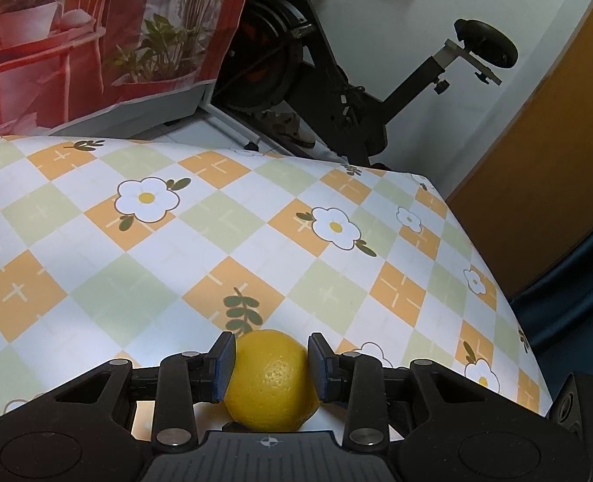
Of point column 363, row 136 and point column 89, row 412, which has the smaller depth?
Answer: point column 89, row 412
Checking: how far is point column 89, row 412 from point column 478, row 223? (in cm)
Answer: approximately 82.4 centimeters
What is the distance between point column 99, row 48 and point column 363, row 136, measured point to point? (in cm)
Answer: approximately 84.0 centimeters
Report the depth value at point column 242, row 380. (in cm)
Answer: approximately 14.1 centimeters
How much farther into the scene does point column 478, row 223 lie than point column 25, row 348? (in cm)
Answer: approximately 57.5 centimeters
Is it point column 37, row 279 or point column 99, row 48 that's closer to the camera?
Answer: point column 37, row 279
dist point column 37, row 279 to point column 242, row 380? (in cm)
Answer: approximately 15.3 centimeters
